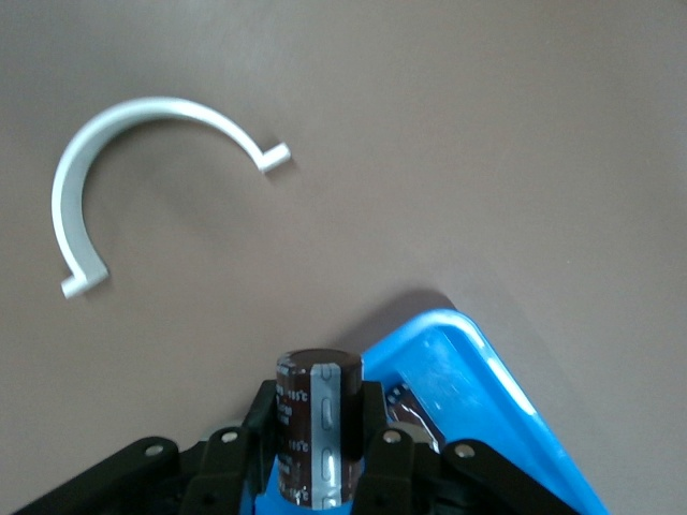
- Find an upright dark electrolytic capacitor. Give the pixel, then the depth in centimeters.
= x=317, y=428, 13 centimeters
- Find the distance between the spot at pixel x=640, y=332 and the camera. Measure in centimeters. Round it. Number only.
= 37
- Would you say the spot at pixel x=308, y=135 lies more than 20 centimeters from where the camera is? (yes/no)
= yes
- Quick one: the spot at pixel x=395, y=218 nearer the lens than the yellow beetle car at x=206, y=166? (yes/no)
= yellow beetle car not found
- What is the direct line distance between the white C-shaped clip at x=140, y=107 and the spot at pixel x=552, y=254? Measure in centimeters. Round it. Number only.
= 34
